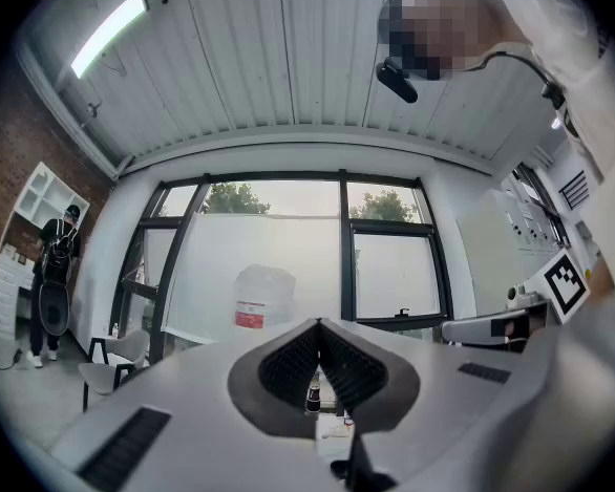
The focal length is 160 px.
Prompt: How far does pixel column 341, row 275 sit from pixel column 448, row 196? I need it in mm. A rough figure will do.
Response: 1220

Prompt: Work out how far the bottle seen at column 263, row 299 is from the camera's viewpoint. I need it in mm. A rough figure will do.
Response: 589

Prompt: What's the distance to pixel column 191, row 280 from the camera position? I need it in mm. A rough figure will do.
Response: 1306

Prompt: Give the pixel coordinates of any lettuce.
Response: Not visible.

